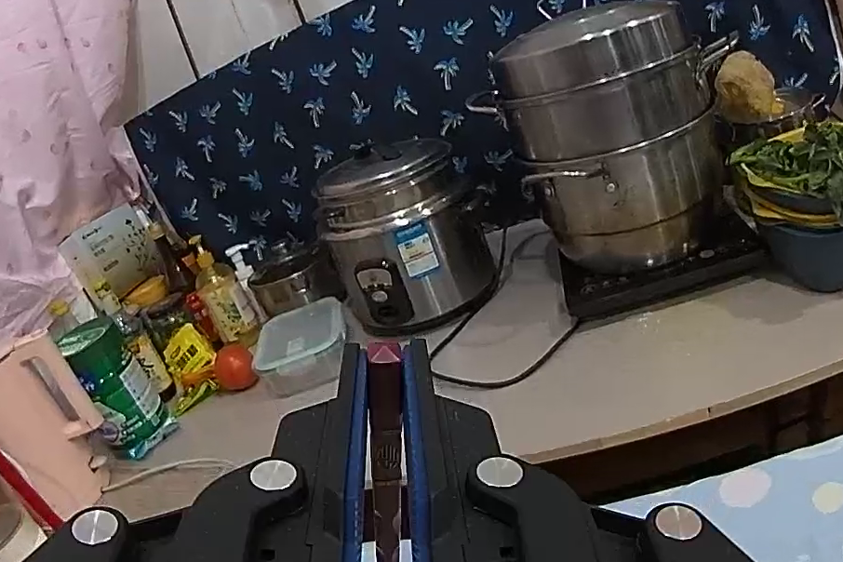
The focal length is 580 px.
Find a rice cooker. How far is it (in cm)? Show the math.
Position in the image: (394, 213)
Opposite edges: (336, 263), (477, 204)
Apparent size = sqrt((477 - 336)^2 + (263 - 204)^2) = 153 px
Physical size: about 23.3 cm
Depth = focal length * physical size / apparent size = 580 * 23.3 / 153 = 88.3 cm
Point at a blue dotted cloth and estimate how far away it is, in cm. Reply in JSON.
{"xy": [839, 520], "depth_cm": 31.0}
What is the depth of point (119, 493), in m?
0.668
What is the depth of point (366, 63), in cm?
104.3
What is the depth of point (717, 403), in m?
0.485
